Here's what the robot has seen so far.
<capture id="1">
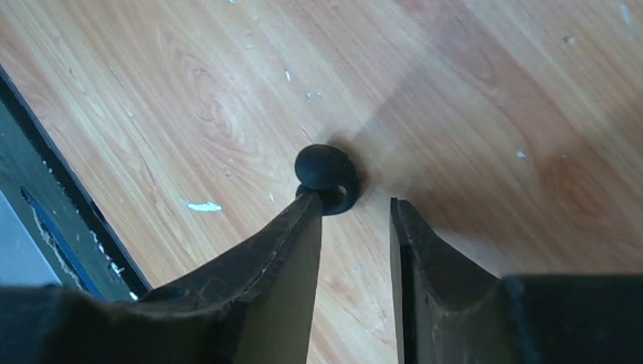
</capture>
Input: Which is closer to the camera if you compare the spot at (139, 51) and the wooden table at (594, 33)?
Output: The wooden table at (594, 33)
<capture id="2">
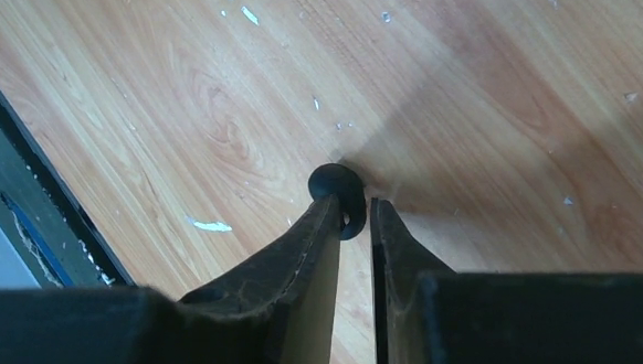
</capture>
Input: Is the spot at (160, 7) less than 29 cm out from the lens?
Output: Yes
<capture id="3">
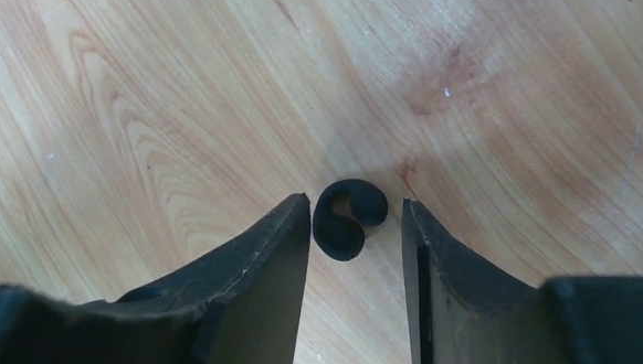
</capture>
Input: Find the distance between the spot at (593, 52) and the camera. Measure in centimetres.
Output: About 11.7 cm
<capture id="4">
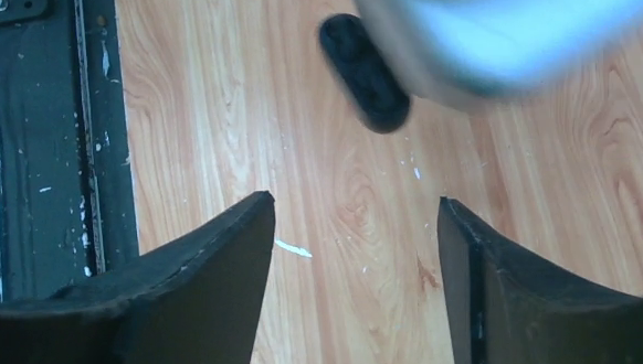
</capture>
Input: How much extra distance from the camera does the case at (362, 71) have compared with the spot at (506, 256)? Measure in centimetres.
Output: About 11.2 cm
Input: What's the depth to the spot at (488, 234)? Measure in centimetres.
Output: About 10.6 cm
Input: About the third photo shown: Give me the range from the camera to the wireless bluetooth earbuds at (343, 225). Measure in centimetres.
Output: About 15.5 cm
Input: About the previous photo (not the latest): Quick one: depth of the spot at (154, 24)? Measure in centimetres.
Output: About 17.9 cm
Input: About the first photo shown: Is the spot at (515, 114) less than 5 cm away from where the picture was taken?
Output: No
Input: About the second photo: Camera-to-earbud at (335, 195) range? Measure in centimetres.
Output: About 15.2 cm
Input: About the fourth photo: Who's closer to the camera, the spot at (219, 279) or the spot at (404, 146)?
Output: The spot at (219, 279)
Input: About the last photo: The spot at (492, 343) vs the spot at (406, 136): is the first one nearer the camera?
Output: Yes
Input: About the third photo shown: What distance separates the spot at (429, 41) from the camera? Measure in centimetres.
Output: About 13.5 cm
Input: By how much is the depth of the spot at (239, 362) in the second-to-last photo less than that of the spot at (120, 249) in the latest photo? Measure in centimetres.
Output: 29.3 cm
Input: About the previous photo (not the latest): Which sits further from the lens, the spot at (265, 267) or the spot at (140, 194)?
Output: The spot at (140, 194)
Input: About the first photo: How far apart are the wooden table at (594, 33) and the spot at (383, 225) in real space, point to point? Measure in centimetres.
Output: About 8.8 cm
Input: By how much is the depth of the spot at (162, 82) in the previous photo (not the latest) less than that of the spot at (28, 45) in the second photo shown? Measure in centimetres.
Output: 9.4 cm
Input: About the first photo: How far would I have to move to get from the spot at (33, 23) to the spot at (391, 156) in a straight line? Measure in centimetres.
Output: About 25.0 cm
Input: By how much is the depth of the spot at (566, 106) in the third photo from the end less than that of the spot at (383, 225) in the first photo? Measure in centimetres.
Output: 5.3 cm
